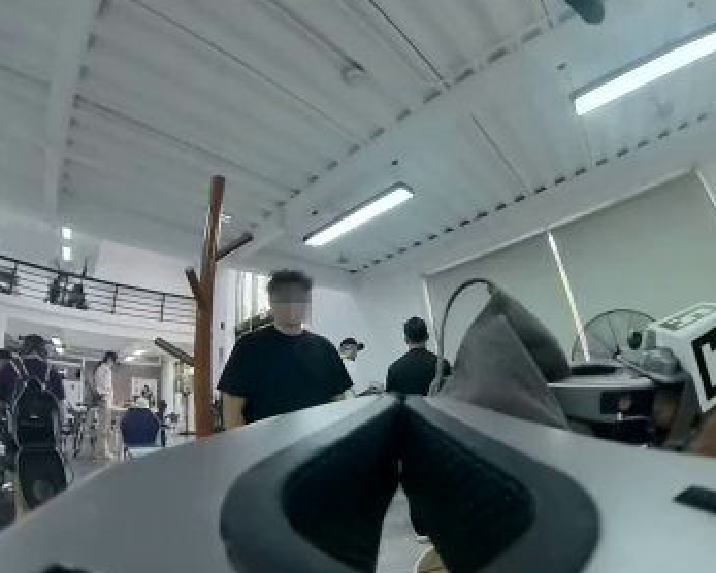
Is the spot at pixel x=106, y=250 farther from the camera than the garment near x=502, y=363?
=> Yes
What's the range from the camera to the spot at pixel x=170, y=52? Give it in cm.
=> ~129.7 cm
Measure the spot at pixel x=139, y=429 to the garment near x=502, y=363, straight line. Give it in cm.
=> ~387.2 cm
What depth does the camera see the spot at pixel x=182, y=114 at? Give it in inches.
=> ~67.9 in
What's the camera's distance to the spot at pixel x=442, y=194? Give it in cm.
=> ~294.6 cm
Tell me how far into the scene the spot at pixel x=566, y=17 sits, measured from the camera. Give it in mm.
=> ~1143 mm
